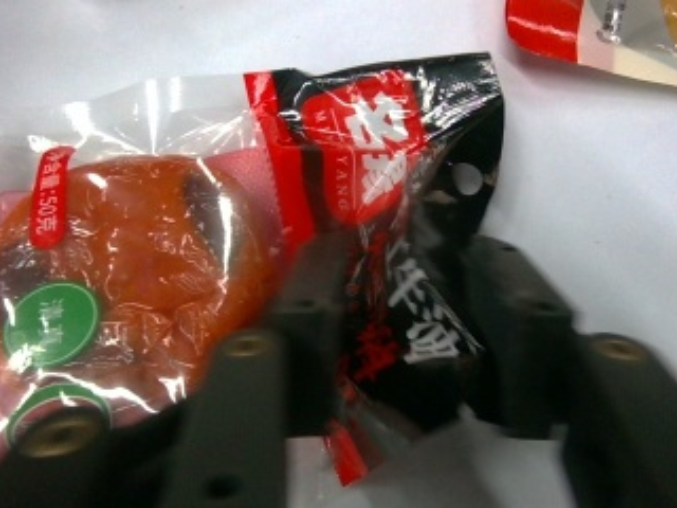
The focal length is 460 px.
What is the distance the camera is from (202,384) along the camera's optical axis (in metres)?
0.062

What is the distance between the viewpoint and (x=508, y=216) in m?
0.119

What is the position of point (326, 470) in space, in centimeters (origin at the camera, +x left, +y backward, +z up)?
(0.2, -8.6, -4.0)

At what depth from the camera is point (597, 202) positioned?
117 mm

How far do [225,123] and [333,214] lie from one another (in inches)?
1.47

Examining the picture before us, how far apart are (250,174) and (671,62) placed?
0.387 ft

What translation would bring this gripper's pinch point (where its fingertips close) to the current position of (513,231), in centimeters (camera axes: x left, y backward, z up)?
(-3.1, -0.5, 1.2)

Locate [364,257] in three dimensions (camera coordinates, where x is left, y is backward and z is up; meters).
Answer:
(-0.005, -0.093, -0.001)

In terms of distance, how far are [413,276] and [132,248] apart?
0.178ft

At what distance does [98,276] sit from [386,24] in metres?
0.118

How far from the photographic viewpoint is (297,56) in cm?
15.0

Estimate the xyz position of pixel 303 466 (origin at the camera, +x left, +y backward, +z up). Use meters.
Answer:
(0.006, -0.086, -0.040)

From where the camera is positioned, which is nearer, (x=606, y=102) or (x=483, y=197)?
(x=483, y=197)

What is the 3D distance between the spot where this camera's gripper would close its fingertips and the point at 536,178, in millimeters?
49

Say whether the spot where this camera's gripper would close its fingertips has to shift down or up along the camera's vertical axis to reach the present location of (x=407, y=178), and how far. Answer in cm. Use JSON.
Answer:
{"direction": "up", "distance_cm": 2.2}

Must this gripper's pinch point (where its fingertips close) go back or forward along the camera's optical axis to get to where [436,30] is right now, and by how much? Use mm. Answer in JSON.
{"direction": "forward", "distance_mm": 36}

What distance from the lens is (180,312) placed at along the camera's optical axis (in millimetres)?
79

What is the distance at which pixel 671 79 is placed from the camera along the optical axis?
0.399 ft

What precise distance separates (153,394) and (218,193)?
3.8cm

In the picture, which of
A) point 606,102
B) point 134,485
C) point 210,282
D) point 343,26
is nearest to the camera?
point 134,485

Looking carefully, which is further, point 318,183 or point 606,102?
point 606,102

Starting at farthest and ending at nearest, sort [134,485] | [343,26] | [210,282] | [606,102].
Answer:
[343,26]
[606,102]
[210,282]
[134,485]

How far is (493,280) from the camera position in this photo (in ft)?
0.256

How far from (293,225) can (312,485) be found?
0.168ft

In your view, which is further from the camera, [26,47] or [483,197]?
[26,47]

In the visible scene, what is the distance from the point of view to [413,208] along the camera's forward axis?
3.67 inches

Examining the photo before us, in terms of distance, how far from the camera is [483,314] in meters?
0.079
